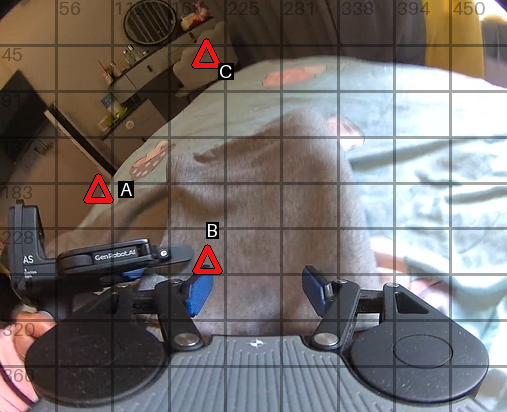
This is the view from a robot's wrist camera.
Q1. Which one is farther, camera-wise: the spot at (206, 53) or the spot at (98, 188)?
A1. the spot at (98, 188)

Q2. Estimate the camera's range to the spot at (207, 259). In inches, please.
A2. 7.2 inches

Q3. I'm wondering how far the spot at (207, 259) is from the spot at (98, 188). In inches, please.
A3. 72.8 inches

